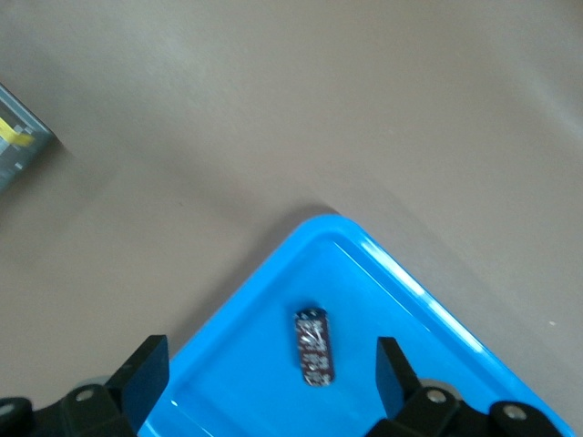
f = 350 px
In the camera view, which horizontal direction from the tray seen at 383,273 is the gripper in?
left
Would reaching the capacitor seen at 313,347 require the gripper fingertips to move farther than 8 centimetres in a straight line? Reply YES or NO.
YES
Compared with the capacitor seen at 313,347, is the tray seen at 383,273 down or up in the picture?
up
